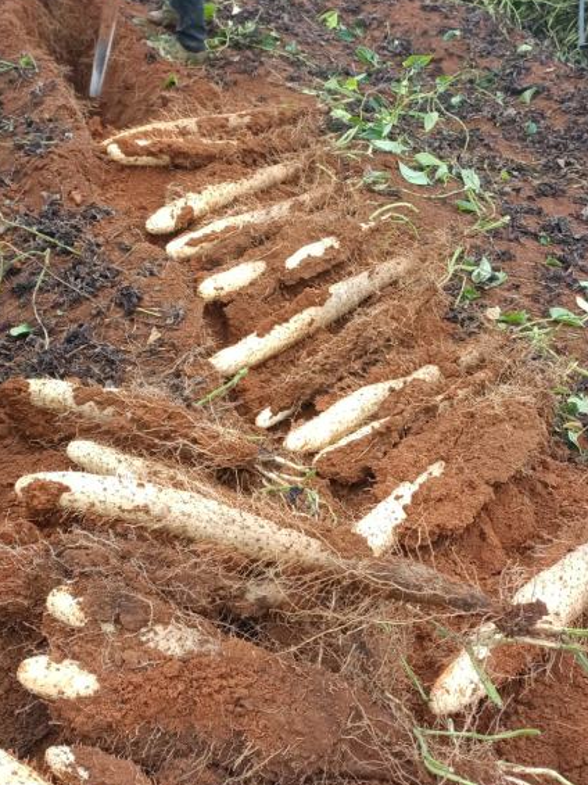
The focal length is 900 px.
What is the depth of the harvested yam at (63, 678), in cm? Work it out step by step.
Edges: (16, 673), (100, 686)
Actual size ≈ 18.2 cm
Size in the image = √((100 - 16)² + (686 - 673)²) = 85 px
Distance from the camera = focal length · actual size / size in the image = 900 · 18.2 / 85 = 192.7 cm
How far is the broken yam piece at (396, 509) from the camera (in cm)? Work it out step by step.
Edges: (362, 540), (445, 465)
Actual size ≈ 30.0 cm
Size in the image = √((445 - 362)² + (540 - 465)²) = 112 px
Distance from the camera = focal length · actual size / size in the image = 900 · 30.0 / 112 = 241.1 cm
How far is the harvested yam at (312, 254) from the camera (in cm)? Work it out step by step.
Edges: (284, 265), (338, 240)
Actual size ≈ 22.1 cm
Size in the image = √((338 - 284)² + (265 - 240)²) = 60 px
Distance from the camera = focal length · actual size / size in the image = 900 · 22.1 / 60 = 331.5 cm
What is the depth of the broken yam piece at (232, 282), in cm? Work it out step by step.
Edges: (197, 296), (267, 269)
Actual size ≈ 26.6 cm
Size in the image = √((267 - 197)² + (296 - 269)²) = 75 px
Distance from the camera = focal length · actual size / size in the image = 900 · 26.6 / 75 = 319.2 cm
